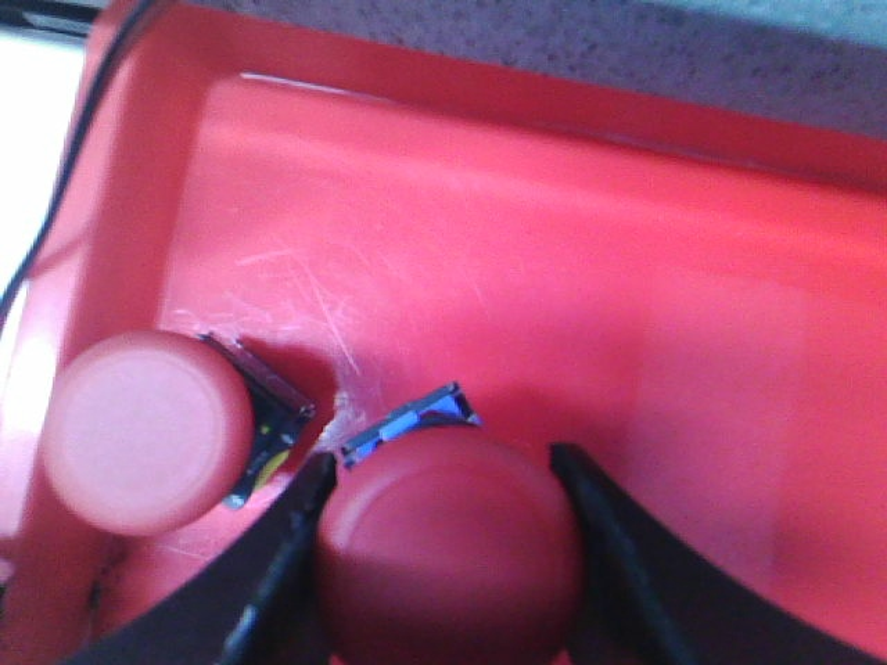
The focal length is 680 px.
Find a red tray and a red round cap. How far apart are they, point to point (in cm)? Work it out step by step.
Red tray: pixel (405, 222), depth ≈ 21.4 cm
Red round cap: pixel (148, 419), depth ≈ 12.8 cm
Difference in the image plane ≈ 6.5 cm
Depth difference = 21.4 - 12.8 = 8.6 cm
Distance = sqrt(difference in the image plane^2 + depth difference^2) = sqrt(6.5^2 + 8.6^2) = 10.8 cm
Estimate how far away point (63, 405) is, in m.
0.127
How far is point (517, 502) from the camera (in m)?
0.089
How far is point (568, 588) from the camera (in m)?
0.088
